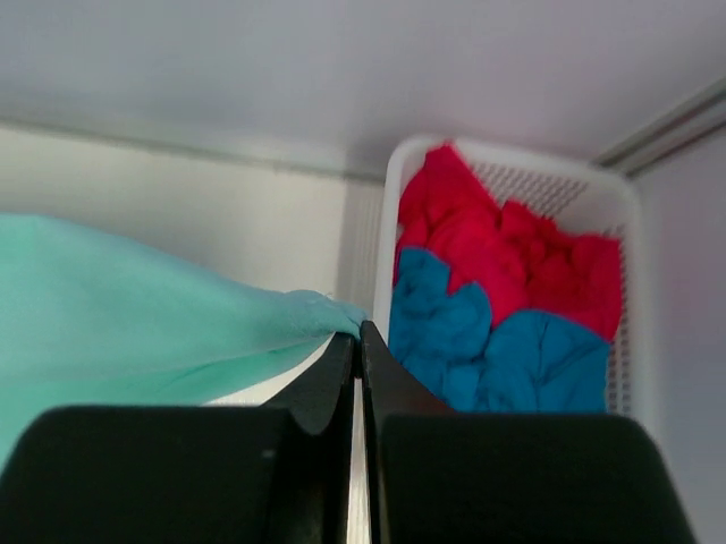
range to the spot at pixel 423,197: 0.461 m
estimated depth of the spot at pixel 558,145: 0.449 m
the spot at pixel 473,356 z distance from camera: 0.428 m
